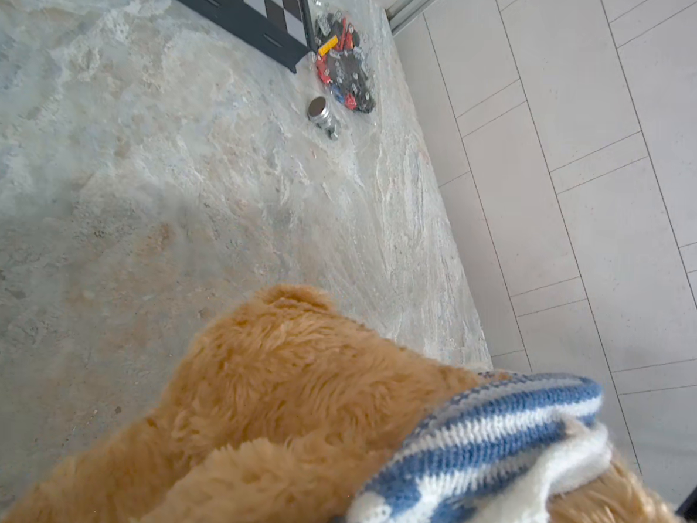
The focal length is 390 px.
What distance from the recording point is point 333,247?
0.450 meters

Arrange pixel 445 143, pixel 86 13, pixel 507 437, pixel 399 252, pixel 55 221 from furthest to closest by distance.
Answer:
pixel 445 143
pixel 399 252
pixel 86 13
pixel 55 221
pixel 507 437

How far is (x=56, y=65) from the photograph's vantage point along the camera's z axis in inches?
11.10

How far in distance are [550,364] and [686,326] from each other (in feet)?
0.677

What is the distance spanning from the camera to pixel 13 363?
0.208 metres

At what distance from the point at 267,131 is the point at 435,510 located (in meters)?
0.401

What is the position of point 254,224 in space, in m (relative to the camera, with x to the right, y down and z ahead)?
(-0.087, -0.029, 0.370)

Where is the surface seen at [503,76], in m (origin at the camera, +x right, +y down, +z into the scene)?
(0.274, -0.299, 0.730)

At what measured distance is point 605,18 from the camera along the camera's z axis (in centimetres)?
64.0

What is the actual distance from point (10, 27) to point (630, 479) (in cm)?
38.6

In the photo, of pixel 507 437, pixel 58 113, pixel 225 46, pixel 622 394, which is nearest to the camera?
pixel 507 437

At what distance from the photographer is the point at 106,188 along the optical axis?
0.279 metres

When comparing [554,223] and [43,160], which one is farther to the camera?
[554,223]

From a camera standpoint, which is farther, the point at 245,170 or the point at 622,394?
the point at 622,394

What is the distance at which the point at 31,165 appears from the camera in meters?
0.249

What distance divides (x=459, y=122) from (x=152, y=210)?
63.4cm

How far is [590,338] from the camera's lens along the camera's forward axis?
674 mm

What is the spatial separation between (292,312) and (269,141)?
0.306 meters

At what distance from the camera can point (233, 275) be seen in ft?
1.095

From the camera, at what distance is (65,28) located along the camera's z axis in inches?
11.68

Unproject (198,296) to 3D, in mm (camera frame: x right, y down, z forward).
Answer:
(-116, 27, 303)

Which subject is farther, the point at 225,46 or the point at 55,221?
the point at 225,46

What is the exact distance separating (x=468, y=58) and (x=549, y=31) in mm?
134
